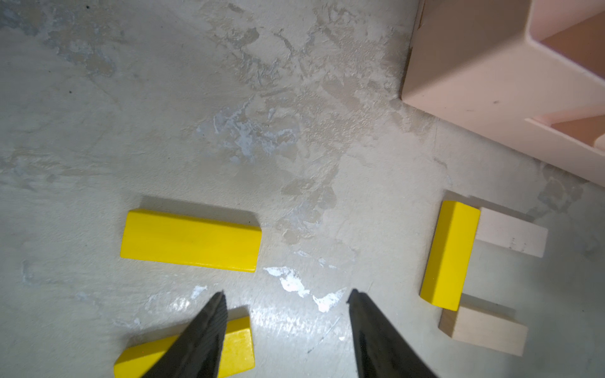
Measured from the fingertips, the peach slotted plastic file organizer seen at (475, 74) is 7 inches away.
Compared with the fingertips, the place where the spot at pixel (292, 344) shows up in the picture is lower.
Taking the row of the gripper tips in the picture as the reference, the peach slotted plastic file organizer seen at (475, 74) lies above it.
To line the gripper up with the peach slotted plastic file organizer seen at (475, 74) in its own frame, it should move 5 inches to the right and 3 inches up.
